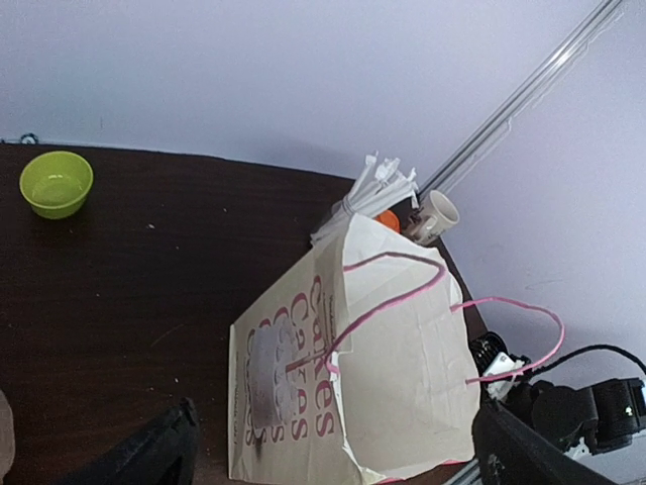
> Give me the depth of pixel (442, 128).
81.4 cm
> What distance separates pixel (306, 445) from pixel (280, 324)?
12.4 cm
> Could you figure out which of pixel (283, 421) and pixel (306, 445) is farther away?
pixel (283, 421)
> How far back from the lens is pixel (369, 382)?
31.7 cm
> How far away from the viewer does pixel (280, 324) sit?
32.1 cm
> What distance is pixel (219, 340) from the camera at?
43.6 cm
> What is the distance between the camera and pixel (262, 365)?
33.2 cm
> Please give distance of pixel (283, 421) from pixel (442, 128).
79.2 cm
